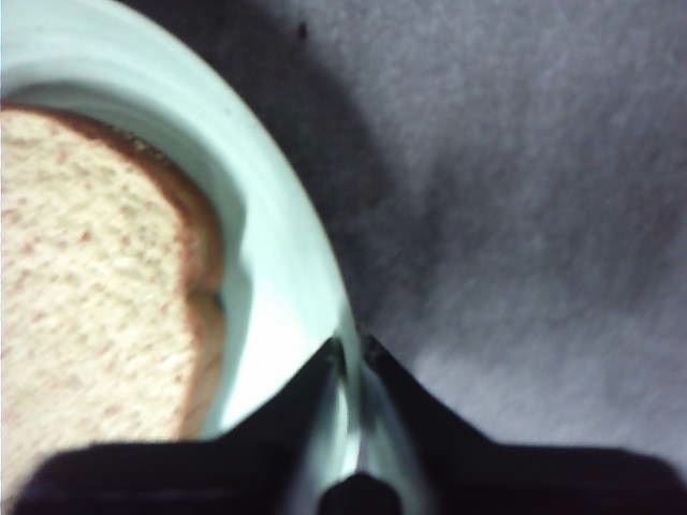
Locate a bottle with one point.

No bottle in view

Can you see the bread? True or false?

True

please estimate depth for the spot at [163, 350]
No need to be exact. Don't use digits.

One hundred thirty-seven millimetres

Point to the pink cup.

Pink cup not visible

